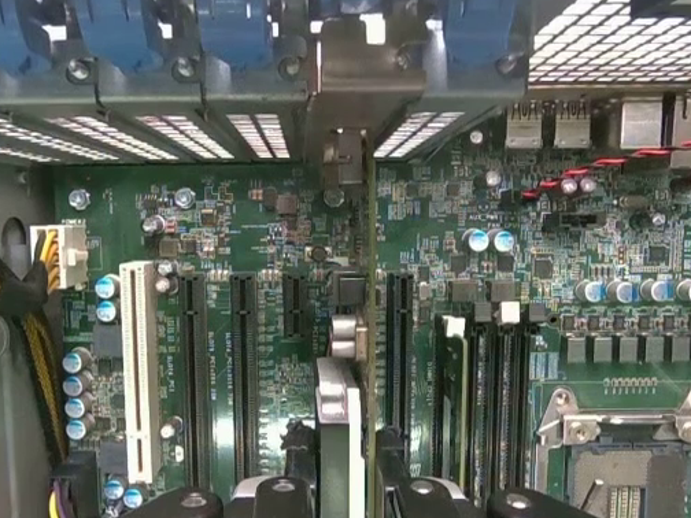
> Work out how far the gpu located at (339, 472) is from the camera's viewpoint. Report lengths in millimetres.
131 millimetres
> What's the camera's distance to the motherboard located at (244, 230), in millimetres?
211 millimetres
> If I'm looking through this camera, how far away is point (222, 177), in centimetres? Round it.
21 centimetres
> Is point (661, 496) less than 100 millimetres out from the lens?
nope
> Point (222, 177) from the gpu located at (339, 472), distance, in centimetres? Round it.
12 centimetres
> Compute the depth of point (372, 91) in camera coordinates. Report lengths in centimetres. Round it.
10 centimetres
